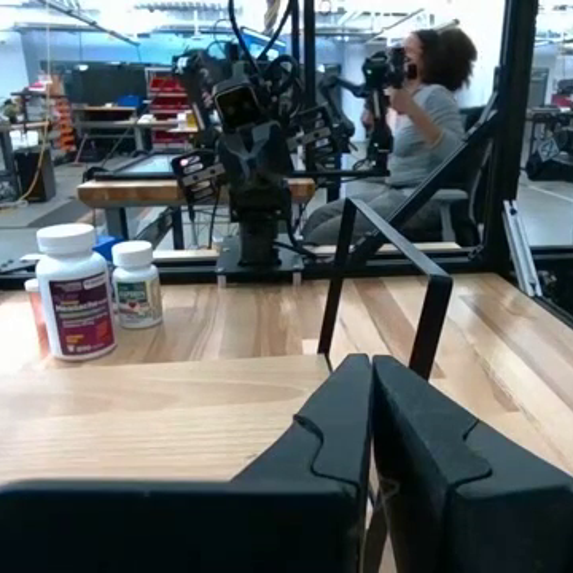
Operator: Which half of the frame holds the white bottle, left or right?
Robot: Left
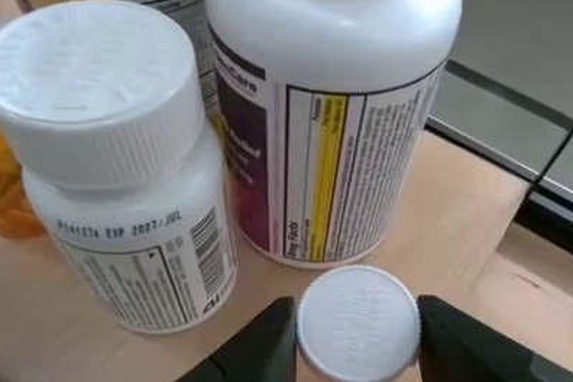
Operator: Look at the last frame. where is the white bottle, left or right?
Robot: Left
